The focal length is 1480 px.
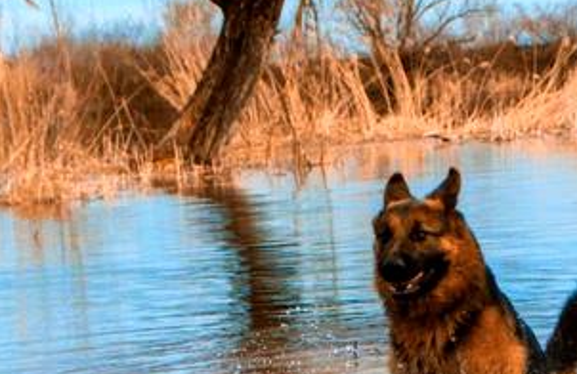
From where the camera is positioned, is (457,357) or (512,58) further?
(512,58)

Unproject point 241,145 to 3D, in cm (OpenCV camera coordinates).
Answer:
(-74, -65, 2332)

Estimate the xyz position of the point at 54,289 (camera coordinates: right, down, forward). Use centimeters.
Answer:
(-183, 80, 1154)

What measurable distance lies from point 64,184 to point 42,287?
6.64 meters

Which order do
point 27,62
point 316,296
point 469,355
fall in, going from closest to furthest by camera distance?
point 469,355, point 316,296, point 27,62

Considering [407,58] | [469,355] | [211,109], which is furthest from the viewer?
[407,58]

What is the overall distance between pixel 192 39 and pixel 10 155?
6988 mm

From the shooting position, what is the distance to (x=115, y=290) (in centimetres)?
1126

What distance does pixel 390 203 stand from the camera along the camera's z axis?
677 cm

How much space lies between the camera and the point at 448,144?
2409 centimetres

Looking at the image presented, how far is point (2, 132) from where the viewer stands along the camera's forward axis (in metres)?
17.9

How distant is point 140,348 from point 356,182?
31.3ft

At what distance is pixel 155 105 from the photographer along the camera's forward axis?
28.3 meters

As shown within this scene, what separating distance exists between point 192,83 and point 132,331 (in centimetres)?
1465

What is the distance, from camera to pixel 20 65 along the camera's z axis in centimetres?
1721

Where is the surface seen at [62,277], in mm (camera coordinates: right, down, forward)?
(-1853, 745, 12088)

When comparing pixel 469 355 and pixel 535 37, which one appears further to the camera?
pixel 535 37

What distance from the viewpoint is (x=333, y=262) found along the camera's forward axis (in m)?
12.0

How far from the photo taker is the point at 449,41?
3188 centimetres

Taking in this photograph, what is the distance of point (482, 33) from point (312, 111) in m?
11.6

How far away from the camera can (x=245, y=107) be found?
23579 mm

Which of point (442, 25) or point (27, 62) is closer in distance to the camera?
point (27, 62)

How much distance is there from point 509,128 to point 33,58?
1006 cm
